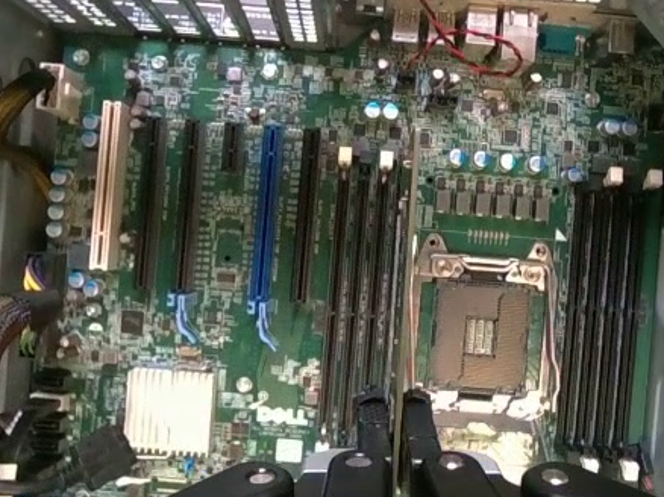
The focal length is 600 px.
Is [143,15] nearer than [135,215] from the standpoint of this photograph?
Yes

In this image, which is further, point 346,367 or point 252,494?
point 346,367

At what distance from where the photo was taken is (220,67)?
313 millimetres

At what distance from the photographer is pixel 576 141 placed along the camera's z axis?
31.1cm

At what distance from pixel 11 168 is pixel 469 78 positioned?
0.771ft

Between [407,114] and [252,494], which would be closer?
[252,494]

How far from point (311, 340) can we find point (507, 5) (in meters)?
0.192

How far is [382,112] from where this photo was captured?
31.2 cm

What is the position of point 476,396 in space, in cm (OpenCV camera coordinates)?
(7.5, 7.7, 30.9)

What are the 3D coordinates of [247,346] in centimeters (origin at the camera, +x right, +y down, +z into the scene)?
(-4.4, 5.1, 31.5)

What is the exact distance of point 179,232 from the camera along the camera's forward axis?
12.07 inches

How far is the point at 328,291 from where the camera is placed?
0.312 metres

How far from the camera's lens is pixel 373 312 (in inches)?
12.20

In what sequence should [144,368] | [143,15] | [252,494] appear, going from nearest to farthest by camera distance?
[252,494] → [143,15] → [144,368]

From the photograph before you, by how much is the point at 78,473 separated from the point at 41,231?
130mm

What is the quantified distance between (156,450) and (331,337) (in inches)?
4.24

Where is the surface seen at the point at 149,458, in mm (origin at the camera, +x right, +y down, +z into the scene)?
(-94, 108, 309)

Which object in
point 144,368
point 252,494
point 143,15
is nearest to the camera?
point 252,494

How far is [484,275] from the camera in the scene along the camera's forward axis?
310 millimetres

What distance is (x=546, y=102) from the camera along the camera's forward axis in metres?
0.312

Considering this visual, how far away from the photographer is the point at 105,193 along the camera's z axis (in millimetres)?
301

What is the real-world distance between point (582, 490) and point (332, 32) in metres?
0.250

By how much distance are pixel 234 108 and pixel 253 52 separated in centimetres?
3.2
